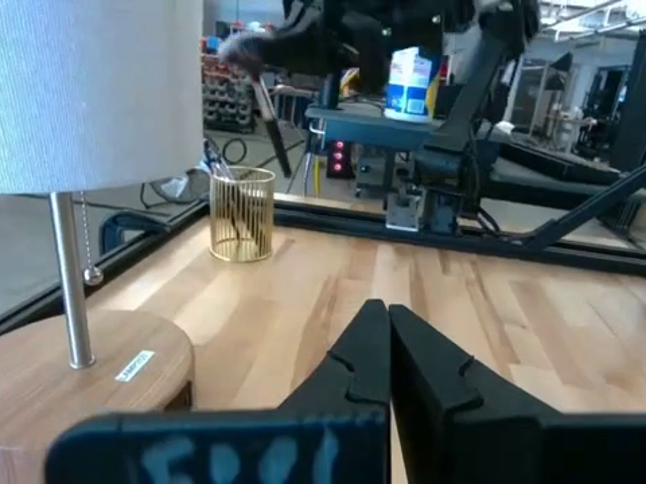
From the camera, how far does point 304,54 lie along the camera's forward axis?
425 millimetres

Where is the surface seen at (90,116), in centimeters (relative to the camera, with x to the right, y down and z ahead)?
(-9.6, -5.2, 18.8)

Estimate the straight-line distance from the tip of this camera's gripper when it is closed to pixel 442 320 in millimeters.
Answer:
361

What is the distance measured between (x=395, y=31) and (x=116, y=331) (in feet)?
1.257

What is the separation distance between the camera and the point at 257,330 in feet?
1.331

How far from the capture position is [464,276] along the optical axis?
0.558 metres

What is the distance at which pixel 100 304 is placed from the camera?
0.424 metres

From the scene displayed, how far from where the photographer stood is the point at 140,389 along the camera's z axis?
27.2 cm

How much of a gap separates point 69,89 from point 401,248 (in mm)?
508

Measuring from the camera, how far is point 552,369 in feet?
1.252

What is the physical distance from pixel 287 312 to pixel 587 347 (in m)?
0.304

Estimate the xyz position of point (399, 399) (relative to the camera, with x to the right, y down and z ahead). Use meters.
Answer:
(0.015, 0.032, 0.086)

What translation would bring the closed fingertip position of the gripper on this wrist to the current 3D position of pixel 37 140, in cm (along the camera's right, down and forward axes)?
(-13.0, -6.0, 7.0)

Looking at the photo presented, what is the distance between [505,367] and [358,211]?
0.387 m

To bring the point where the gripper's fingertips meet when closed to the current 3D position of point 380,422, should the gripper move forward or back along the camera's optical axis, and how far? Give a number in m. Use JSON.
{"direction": "back", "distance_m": 0.073}

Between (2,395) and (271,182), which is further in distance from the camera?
(271,182)

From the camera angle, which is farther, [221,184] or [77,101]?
[221,184]

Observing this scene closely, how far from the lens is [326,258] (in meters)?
0.577

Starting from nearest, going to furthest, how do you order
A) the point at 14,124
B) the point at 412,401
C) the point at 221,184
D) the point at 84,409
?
1. the point at 412,401
2. the point at 14,124
3. the point at 84,409
4. the point at 221,184

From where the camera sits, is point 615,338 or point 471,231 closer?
point 615,338

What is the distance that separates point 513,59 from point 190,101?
0.582 m

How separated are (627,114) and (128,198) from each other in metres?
3.948

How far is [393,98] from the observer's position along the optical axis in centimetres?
92.0

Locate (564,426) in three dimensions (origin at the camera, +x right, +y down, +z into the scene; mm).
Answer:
(20, 15, 35)

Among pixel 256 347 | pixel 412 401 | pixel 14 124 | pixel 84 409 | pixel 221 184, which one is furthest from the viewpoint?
pixel 221 184

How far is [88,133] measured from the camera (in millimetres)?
189

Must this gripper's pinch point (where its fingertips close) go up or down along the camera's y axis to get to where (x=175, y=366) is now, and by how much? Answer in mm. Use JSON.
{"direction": "down", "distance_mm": 63}
